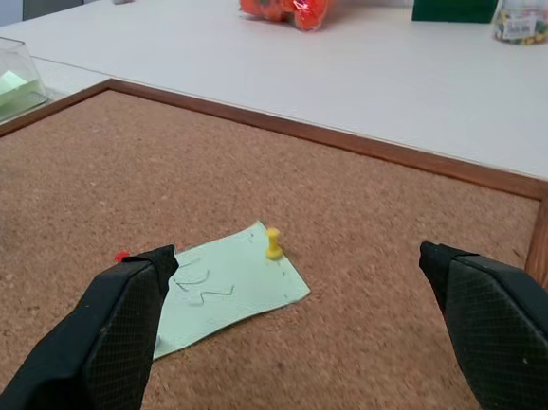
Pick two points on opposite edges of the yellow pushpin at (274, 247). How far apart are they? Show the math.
True size: about 1.5 cm
Endpoints: (274, 227), (274, 259)
Size in the image = 259 - 227 = 32 px
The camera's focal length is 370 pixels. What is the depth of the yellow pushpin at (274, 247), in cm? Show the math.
Depth = focal length * true size / size in the image = 370 * 1.5 / 32 = 17.3 cm
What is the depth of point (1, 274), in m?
0.179
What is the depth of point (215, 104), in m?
0.301
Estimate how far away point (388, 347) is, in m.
0.135
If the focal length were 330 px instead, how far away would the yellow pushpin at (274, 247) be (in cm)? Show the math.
Depth = focal length * true size / size in the image = 330 * 1.5 / 32 = 15.5 cm
